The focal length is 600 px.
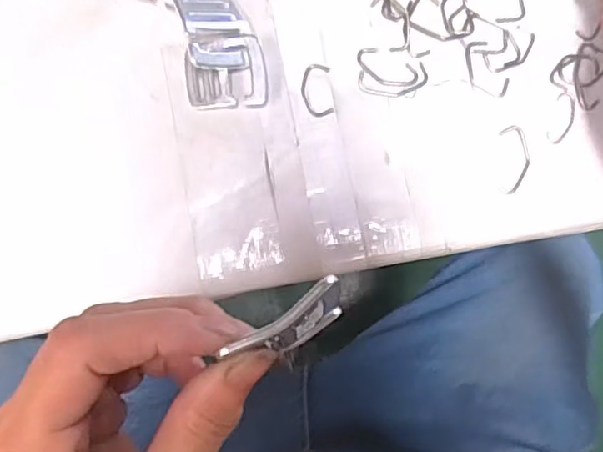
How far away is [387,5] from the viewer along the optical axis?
13.82 inches

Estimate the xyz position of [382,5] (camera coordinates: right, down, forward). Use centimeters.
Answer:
(4.8, -12.7, 35.1)

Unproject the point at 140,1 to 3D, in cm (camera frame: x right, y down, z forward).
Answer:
(-8.7, -12.4, 35.4)

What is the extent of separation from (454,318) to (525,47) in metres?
0.23

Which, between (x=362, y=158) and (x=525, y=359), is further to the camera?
(x=525, y=359)

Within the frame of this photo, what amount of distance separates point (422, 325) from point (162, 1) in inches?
12.08

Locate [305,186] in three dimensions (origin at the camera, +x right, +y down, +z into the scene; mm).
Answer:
(3, -22, 338)

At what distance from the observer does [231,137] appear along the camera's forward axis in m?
0.34

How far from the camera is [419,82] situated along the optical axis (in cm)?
34.6

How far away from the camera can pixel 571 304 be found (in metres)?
0.49

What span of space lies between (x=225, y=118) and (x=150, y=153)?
4.5cm

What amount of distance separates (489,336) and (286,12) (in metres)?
0.29

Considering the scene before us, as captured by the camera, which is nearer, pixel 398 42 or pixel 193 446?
pixel 193 446

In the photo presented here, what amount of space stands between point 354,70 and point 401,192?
2.93 inches

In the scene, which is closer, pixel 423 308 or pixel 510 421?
pixel 510 421

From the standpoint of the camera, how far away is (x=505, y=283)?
510 mm

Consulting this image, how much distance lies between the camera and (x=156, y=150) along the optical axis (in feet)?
1.13

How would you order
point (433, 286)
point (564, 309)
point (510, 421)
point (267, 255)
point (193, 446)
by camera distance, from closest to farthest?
point (193, 446) < point (267, 255) < point (510, 421) < point (564, 309) < point (433, 286)

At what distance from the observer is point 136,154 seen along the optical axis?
1.134ft

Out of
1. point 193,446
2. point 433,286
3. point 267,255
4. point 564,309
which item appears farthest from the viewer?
point 433,286

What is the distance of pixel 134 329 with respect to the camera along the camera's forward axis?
0.545ft

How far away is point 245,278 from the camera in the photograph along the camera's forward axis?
0.33 meters

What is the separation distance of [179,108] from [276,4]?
0.08 m
